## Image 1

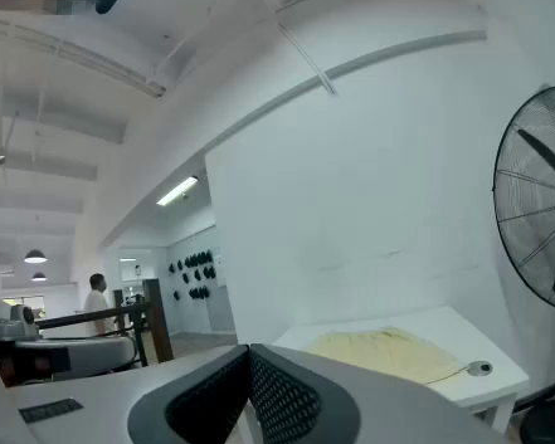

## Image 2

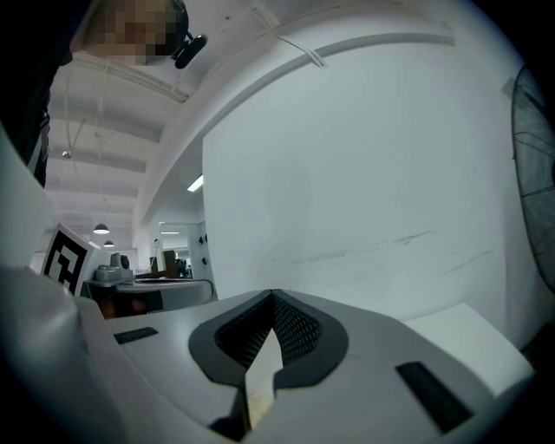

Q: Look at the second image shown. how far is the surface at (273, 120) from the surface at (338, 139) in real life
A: 36.3 centimeters.
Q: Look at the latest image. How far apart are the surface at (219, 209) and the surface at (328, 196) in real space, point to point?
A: 62.2 centimeters.
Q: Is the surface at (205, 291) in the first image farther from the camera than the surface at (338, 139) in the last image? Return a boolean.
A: True
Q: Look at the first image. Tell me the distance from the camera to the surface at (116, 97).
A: 180.3 centimeters.
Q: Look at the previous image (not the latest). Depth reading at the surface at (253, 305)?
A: 110.0 centimeters.
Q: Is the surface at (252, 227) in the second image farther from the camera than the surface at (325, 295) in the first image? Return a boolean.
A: False
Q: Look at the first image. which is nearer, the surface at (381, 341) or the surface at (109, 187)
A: The surface at (381, 341).
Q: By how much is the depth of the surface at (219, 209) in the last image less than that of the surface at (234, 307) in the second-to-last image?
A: 39.9 centimeters.
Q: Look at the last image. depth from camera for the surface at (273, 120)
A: 57.6 centimeters.
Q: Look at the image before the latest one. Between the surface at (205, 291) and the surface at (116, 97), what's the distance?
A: 371.3 centimeters.
